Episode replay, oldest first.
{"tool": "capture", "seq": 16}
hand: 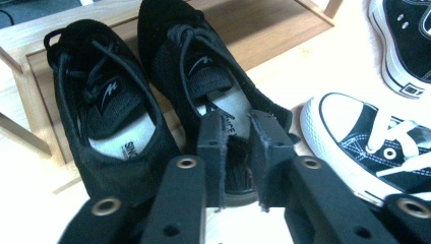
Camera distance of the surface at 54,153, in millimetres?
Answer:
Approximately 228mm
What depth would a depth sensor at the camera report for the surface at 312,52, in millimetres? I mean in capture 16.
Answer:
Approximately 331mm
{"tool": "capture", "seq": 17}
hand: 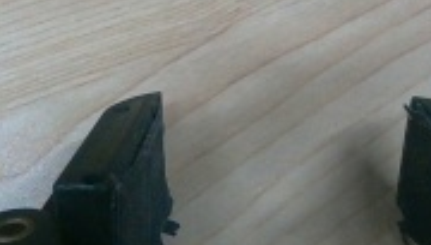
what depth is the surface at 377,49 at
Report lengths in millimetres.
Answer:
Approximately 126mm
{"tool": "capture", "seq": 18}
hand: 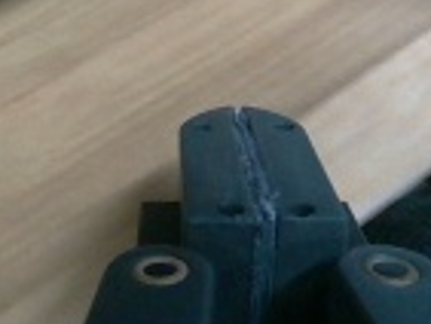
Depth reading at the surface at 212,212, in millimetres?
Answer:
Approximately 77mm
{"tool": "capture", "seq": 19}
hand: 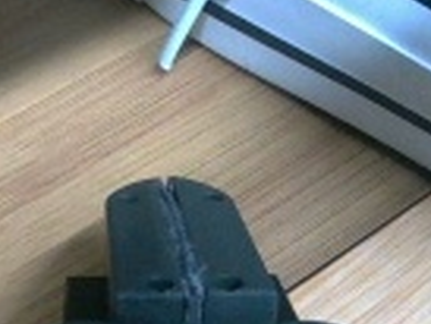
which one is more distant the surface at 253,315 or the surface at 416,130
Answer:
The surface at 416,130
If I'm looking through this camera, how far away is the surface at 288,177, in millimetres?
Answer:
Approximately 125mm
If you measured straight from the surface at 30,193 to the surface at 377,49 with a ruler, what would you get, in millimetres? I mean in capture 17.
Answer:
Approximately 86mm
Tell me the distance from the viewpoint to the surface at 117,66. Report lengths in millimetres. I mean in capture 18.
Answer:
Approximately 140mm
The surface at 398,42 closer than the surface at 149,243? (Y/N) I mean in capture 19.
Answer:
N
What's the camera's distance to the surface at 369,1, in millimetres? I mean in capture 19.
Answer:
Approximately 117mm
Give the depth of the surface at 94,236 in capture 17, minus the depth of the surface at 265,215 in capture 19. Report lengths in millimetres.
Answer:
-51mm
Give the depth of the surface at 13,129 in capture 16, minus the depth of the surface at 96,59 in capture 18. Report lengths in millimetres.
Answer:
41mm
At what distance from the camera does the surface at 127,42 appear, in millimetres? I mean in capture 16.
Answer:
Approximately 323mm
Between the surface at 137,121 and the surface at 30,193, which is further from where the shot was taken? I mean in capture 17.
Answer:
The surface at 30,193
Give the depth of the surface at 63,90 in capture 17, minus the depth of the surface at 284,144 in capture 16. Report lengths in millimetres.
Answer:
44mm
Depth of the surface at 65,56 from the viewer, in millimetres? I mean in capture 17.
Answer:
Approximately 127mm
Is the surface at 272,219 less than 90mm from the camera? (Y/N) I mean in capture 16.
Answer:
N
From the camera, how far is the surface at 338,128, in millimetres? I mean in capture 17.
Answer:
Approximately 116mm
